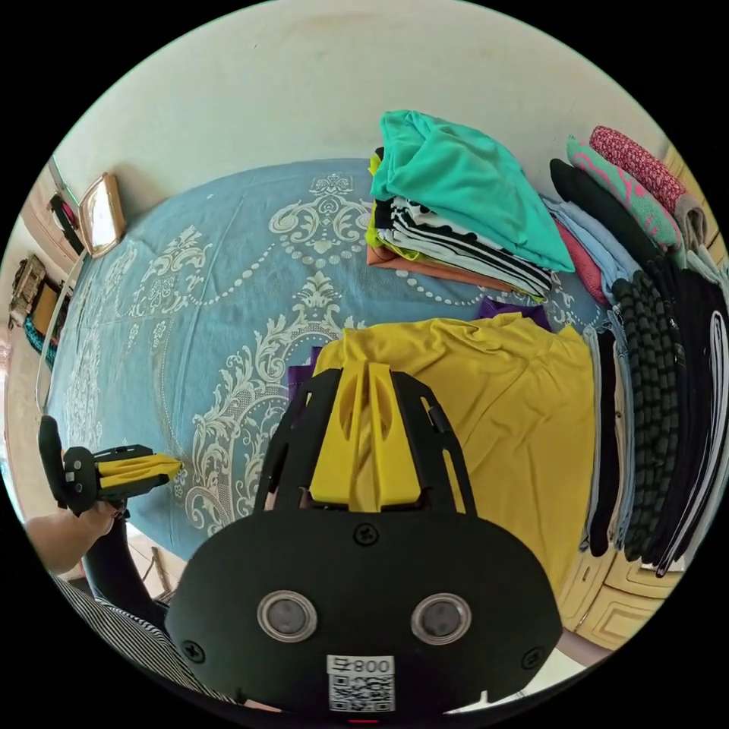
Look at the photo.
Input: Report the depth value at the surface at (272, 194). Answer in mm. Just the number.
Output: 403
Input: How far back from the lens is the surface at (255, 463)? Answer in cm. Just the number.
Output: 24.9
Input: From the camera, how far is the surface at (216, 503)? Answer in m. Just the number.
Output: 0.227
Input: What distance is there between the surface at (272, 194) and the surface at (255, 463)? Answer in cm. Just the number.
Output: 60.8
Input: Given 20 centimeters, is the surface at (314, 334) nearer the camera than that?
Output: Nope
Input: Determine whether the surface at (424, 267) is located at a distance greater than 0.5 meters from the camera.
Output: Nope
